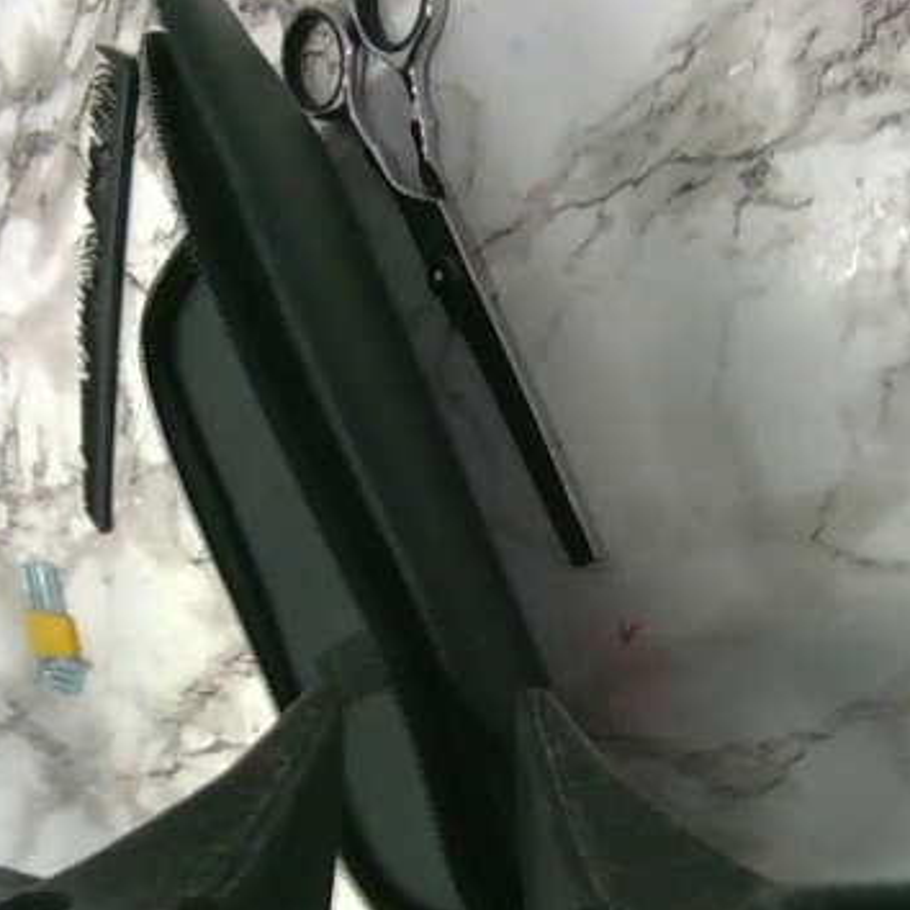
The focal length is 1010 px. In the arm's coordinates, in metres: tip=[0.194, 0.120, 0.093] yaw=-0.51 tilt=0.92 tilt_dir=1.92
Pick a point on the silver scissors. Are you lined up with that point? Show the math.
Silver scissors: pixel (330, 86)
Going straight down, the gripper lands at: (728, 575)
Gap right in the image ≈ -0.116 m
Gap up in the image ≈ 0.101 m
Image right, in the arm's axes = (cos(yaw), sin(yaw)) = (cos(-0.51), sin(-0.51)) = (0.873, -0.488)
Image up, in the arm's axes = (-sin(yaw), cos(yaw)) = (0.488, 0.873)
Move = gap right × image right + gap up × image up = -0.116 × (0.873, -0.488) + 0.101 × (0.488, 0.873) = (-0.052, 0.145) m
New position = tip + move = (0.194, 0.120) + (-0.052, 0.145) = (0.142, 0.265) m
Distance to move = √((-0.052)² + 0.145²) = 0.154 m
Lined up (within 0.02 m)? 0.154 ≥ 0.02, so no
